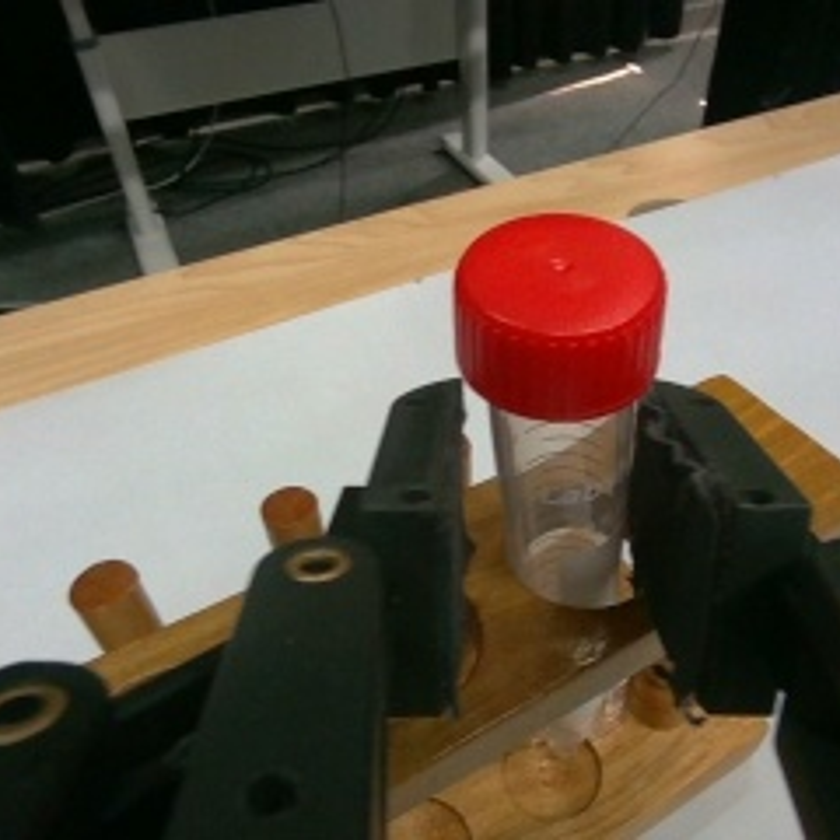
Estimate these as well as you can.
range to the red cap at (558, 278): 7.0 centimeters
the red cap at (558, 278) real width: 1.9 centimeters
